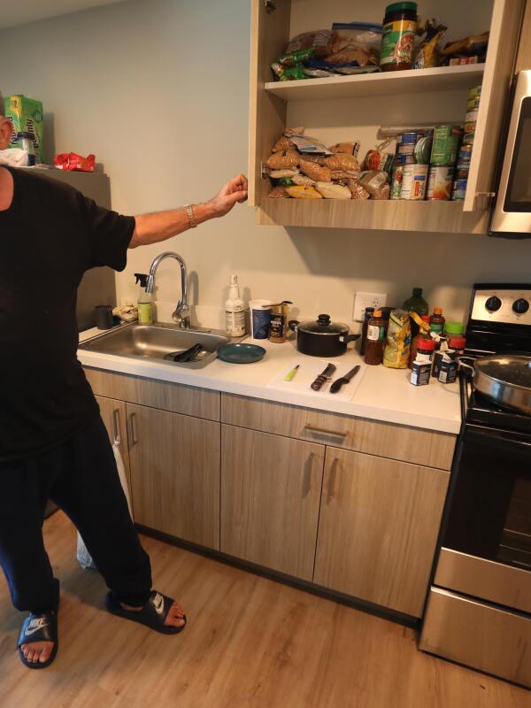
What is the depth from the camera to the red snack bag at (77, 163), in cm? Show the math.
Edge pixels: (53, 160), (96, 164)
Physical span across the view ≈ 18.1 cm
Apparent span = √((96 - 53)² + (164 - 160)²) = 43 px
Focal length ≈ 480 px
Distance from the camera = focal length × physical span / apparent span = 480 × 18.1 / 43 = 202.0 cm
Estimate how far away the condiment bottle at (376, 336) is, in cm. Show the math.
Edge pixels: (378, 308), (371, 365)
Physical span across the view ≈ 19.0 cm
Apparent span = √((378 - 371)² + (365 - 308)²) = 57 px
Distance from the camera = focal length × physical span / apparent span = 480 × 19.0 / 57 = 160.0 cm
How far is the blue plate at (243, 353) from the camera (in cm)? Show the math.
Edge pixels: (216, 353), (266, 353)
Physical span across the view ≈ 17.4 cm
Apparent span = 266 - 216 = 50 px
Distance from the camera = focal length × physical span / apparent span = 480 × 17.4 / 50 = 167.0 cm
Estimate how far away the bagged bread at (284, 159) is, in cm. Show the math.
Edge pixels: (264, 162), (300, 159)
Physical span across the view ≈ 11.3 cm
Apparent span = √((300 - 264)² + (162 - 159)²) = 36 px
Distance from the camera = focal length × physical span / apparent span = 480 × 11.3 / 36 = 150.7 cm
